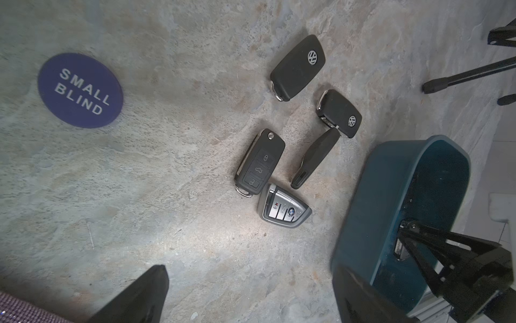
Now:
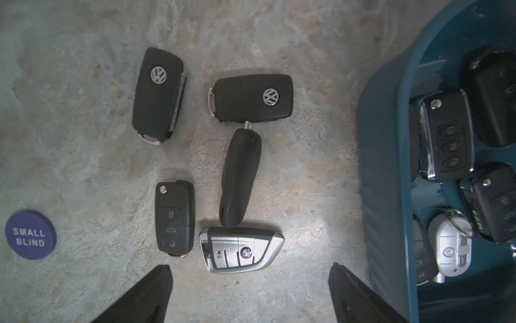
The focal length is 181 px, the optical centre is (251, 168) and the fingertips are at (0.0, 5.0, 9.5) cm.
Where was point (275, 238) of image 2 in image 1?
[308, 210]
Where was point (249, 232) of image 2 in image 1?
[296, 198]
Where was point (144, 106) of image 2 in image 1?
[291, 68]
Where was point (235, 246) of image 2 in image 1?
[288, 204]
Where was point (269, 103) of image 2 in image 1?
[349, 124]
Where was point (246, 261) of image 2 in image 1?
[288, 218]
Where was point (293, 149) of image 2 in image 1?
[336, 158]
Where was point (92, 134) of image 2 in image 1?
[226, 48]
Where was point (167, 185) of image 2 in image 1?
[274, 134]
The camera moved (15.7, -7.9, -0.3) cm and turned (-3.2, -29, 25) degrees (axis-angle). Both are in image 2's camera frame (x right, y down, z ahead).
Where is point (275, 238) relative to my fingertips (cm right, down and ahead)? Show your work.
Match in image 1: (308, 210)
Lens distortion: small
Corrected for the turn = (308, 210) rotated by (3.2, 29, -25) degrees = (455, 150)
Parallax in x = 455 - 275 = 180 px
Pixels from centre = 455 - 251 = 204 px
Depth = (focal length · move right - pixels from centre · move ahead) / parallax = (181 · 15.7 - 204 · (-0.3)) / 180 = (2841.7 - (-61.2)) / 180 = 2902.9 / 180 = 16.1 cm
Right of the camera ≈ 2.1 cm
Down from the camera ≈ 5.9 cm
Offset = (right, down, depth) - fingertips = (2.1, 5.9, 16.1) - (0.0, 5.0, 9.5) = (2.1, 0.9, 6.6) cm
Is that point where the fingertips would close? no
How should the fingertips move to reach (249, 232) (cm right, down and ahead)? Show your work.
Match in image 1: (296, 198)
Lens distortion: small
Corrected for the turn = (296, 198) rotated by (3.2, 29, -25) degrees = (426, 143)
Parallax in x = 426 - 249 = 177 px
Pixels from centre = 426 - 251 = 175 px
Depth = (focal length · move right - pixels from centre · move ahead) / parallax = (181 · 15.7 - 175 · (-0.3)) / 177 = (2841.7 - (-52.5)) / 177 = 2894.2 / 177 = 16.4 cm
Right of the camera ≈ -0.2 cm
Down from the camera ≈ 5.4 cm
Offset = (right, down, depth) - fingertips = (-0.2, 5.4, 16.4) - (0.0, 5.0, 9.5) = (-0.2, 0.4, 6.9) cm
Is that point where the fingertips would close? no
